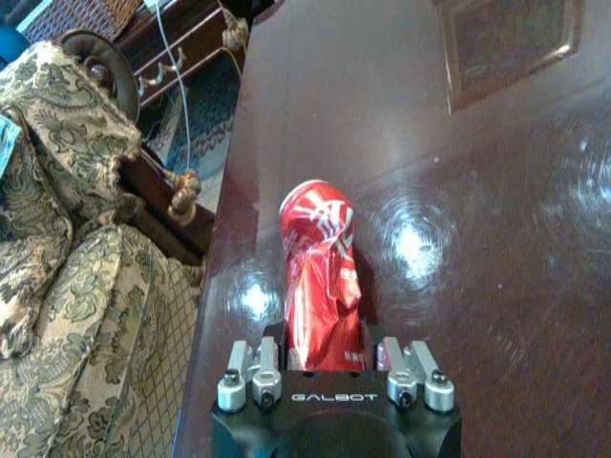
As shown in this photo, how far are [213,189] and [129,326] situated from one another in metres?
0.854

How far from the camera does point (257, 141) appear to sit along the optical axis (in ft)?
1.442

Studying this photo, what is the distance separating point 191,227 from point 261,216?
64.2 cm

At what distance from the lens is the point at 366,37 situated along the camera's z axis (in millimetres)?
433

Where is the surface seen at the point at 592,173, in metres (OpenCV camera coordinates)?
(0.201, -0.032, 0.219)

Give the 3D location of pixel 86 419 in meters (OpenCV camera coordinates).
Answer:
(-0.376, 0.236, 0.521)

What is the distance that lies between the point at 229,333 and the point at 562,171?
0.299 metres

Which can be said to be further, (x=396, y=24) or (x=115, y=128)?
(x=115, y=128)

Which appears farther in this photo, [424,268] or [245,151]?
[245,151]

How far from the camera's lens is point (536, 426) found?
174mm

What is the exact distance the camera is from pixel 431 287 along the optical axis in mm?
236

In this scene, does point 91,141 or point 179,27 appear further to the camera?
point 179,27

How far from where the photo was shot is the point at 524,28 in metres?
0.308

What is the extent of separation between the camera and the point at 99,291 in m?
0.603

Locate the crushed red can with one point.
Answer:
(320, 285)

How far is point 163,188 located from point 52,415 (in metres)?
0.465

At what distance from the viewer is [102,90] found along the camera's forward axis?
734 mm

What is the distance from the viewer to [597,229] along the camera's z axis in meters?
0.203
